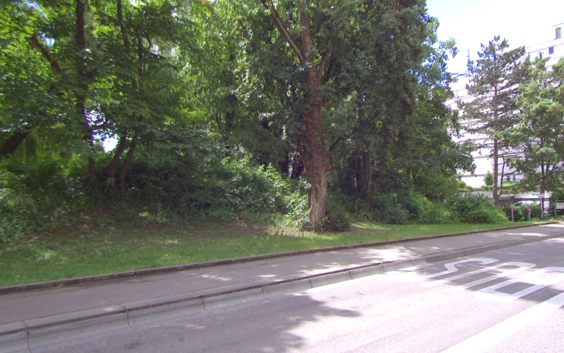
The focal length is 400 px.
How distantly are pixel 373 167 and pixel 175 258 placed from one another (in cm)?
1804

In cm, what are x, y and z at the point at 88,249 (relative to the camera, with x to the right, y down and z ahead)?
(-452, 163, 942)

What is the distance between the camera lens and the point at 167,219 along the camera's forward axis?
12.5 meters

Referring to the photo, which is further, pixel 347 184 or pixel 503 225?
pixel 347 184

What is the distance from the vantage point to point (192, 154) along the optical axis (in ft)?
37.4

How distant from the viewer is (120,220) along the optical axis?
11873 millimetres

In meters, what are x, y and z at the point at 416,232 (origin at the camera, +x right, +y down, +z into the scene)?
(4.26, 1.71, 12.62)

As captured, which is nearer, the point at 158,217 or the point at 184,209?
the point at 158,217

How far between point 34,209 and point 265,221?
6923 mm

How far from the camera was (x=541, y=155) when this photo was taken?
2366cm

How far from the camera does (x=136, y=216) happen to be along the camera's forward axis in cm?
1236

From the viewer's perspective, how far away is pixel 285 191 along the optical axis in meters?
17.7

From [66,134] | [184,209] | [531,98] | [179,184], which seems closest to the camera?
[66,134]

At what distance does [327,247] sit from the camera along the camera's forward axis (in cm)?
964

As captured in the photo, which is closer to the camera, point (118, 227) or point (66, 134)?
point (66, 134)

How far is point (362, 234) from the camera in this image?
12351 mm

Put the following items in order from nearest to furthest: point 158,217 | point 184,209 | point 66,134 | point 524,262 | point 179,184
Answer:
point 524,262, point 66,134, point 158,217, point 184,209, point 179,184

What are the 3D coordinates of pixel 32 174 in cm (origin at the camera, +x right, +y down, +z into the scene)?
(-802, -6, 1312)

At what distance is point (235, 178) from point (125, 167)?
384 centimetres

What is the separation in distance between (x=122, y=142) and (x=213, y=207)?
12.3 ft

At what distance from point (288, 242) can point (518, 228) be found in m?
11.0

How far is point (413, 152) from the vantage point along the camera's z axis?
2223cm

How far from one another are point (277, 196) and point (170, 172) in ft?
13.9
